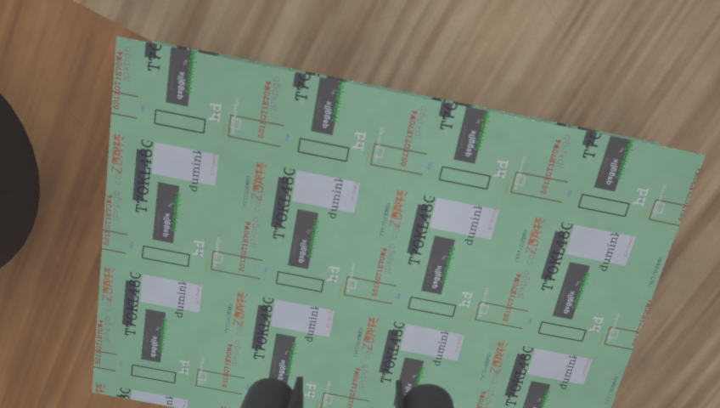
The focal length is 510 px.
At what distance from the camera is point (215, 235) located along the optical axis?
196 millimetres

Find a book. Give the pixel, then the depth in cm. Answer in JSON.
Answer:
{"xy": [367, 241], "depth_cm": 19.6}

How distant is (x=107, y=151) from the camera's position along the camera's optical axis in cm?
22.0

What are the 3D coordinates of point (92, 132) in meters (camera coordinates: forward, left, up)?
(0.218, 0.114, 0.030)

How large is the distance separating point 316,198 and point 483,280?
0.235ft

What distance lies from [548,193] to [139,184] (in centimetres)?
15.1

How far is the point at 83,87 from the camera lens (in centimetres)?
21.4

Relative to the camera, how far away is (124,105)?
185 millimetres

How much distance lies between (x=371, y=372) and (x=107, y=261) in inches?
4.47

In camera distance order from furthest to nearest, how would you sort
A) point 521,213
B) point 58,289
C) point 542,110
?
1. point 58,289
2. point 542,110
3. point 521,213

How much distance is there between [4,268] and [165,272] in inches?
3.68

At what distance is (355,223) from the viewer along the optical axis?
19.4 cm

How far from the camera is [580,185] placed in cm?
18.8

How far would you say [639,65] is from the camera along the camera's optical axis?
0.207 m

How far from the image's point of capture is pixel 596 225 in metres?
0.192

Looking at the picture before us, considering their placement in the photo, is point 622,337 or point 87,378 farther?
point 87,378

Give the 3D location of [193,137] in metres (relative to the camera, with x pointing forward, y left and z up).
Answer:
(0.187, 0.061, 0.024)

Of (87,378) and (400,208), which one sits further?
(87,378)
